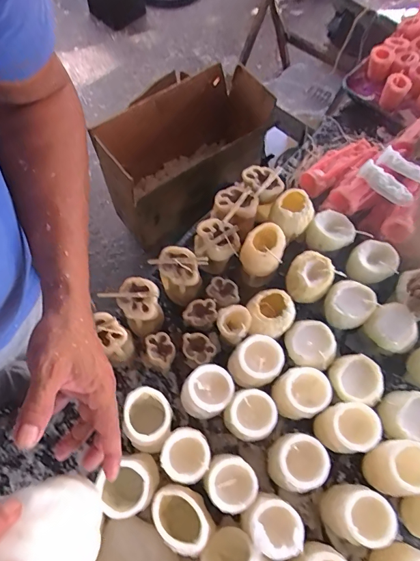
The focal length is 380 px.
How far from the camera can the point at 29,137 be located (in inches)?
14.27

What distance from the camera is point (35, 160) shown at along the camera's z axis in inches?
14.33

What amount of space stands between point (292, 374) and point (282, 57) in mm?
1571

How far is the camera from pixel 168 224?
1.134 m

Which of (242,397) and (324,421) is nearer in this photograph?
(242,397)

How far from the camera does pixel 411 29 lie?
0.868m

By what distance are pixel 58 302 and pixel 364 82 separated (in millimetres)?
791

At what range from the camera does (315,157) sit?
0.764 metres

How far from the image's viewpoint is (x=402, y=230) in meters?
0.646

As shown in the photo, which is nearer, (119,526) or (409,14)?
(119,526)

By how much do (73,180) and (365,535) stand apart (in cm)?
49.7

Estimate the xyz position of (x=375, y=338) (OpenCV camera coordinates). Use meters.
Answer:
(0.249, 0.088, 0.574)

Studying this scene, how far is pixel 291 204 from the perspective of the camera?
2.156 ft

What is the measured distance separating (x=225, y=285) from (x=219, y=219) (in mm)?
110

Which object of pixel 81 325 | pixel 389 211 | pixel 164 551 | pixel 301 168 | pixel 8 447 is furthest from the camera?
pixel 301 168

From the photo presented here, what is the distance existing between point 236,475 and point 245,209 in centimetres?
39.8

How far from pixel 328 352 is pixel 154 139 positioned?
2.402 ft

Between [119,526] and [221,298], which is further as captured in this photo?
[221,298]

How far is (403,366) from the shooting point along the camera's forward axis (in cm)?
58.8

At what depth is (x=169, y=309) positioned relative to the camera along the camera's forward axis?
63.0 centimetres

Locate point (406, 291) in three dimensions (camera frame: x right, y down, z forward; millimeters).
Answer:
(301, 19, 589)

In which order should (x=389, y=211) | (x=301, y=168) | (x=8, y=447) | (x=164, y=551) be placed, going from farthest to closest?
(x=301, y=168)
(x=389, y=211)
(x=8, y=447)
(x=164, y=551)

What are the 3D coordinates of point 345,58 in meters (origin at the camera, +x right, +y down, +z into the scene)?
(0.461, -0.749, 1.364)
